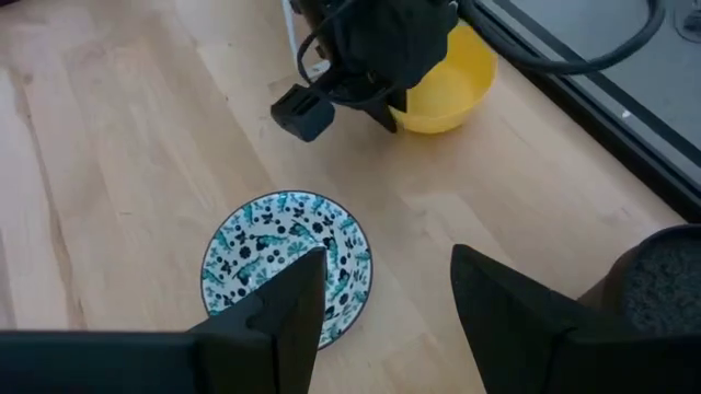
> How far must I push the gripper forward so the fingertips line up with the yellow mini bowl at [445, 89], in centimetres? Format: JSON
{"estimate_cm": 29.9}
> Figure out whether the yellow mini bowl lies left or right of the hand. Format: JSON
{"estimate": "right"}
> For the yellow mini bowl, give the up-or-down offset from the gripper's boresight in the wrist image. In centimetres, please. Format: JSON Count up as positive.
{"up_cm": 3.3}
